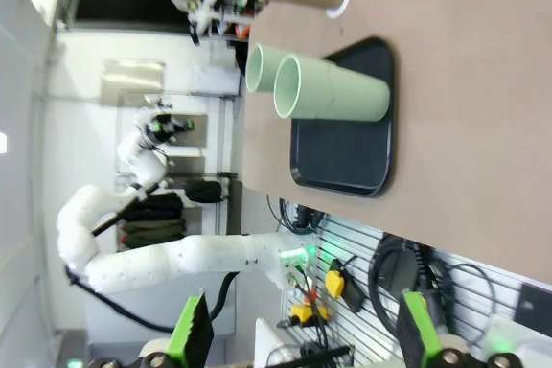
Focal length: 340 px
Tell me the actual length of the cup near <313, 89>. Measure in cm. Around 17.2 cm.
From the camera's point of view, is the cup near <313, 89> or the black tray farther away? The black tray.
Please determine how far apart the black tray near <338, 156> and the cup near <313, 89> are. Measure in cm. Around 21.9 cm.
